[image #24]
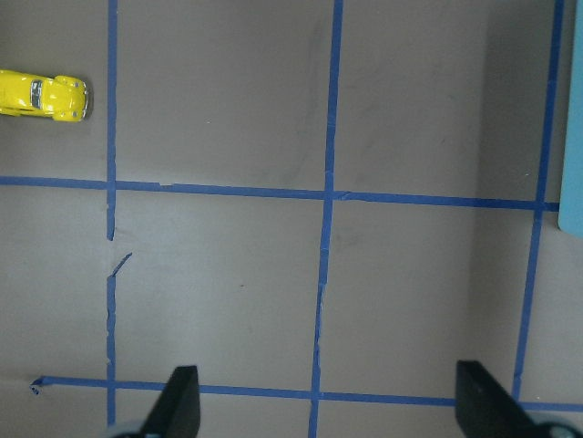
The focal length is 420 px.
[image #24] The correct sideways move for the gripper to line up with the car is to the left.
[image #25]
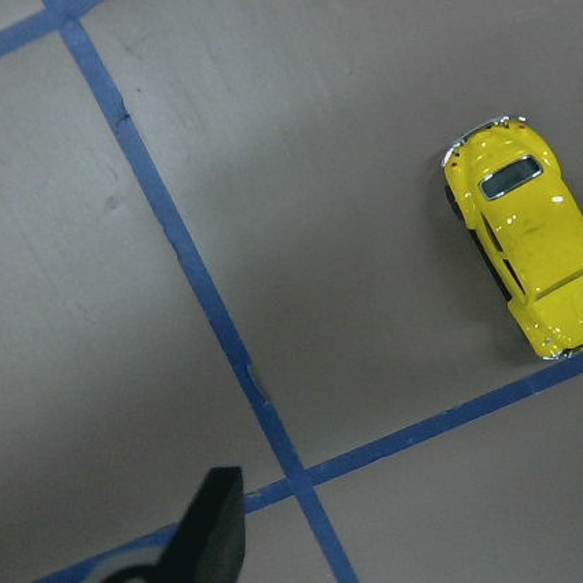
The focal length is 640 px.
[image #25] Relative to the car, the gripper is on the left.
